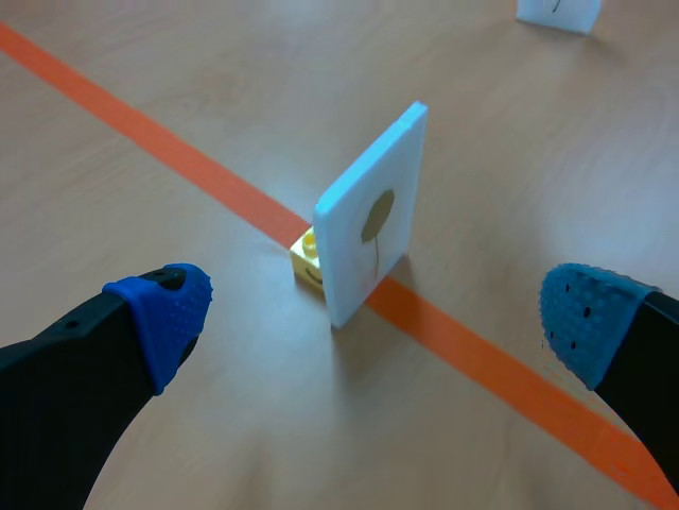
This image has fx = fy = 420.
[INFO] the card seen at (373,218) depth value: 14.7 centimeters
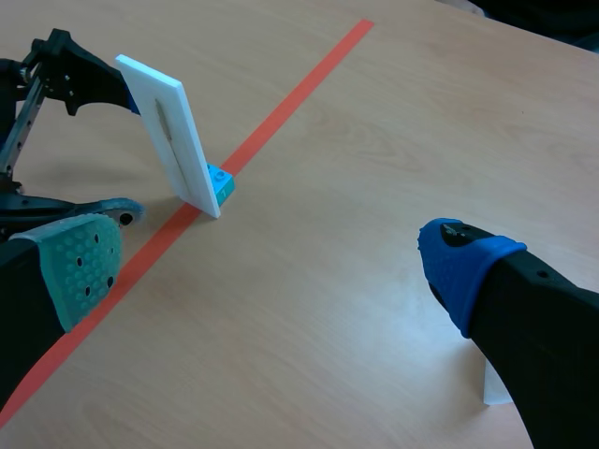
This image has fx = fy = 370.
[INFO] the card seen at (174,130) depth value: 24.9 centimeters
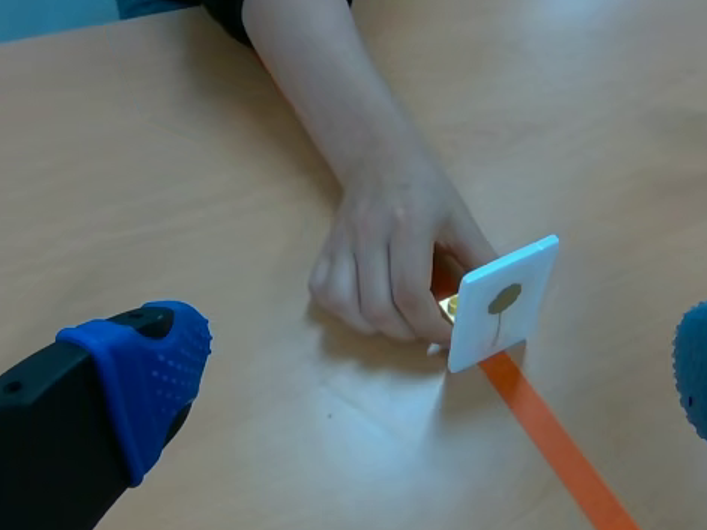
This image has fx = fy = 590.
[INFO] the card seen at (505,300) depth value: 30.1 centimeters
